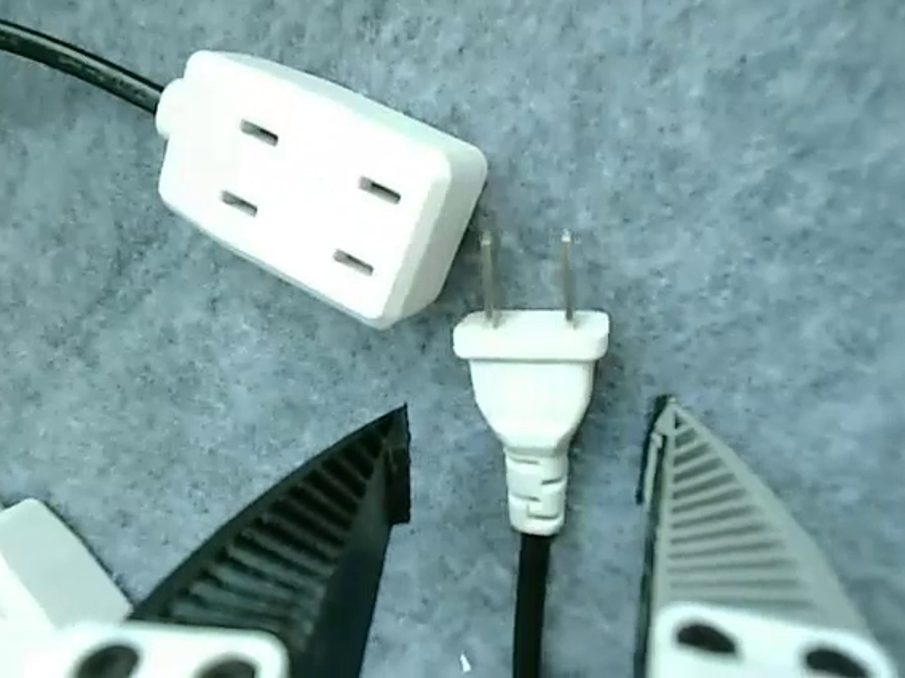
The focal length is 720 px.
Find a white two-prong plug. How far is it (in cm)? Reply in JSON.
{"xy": [530, 359], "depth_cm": 11.6}
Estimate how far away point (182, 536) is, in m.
0.17
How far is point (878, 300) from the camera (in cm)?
10.6
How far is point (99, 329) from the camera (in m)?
0.16
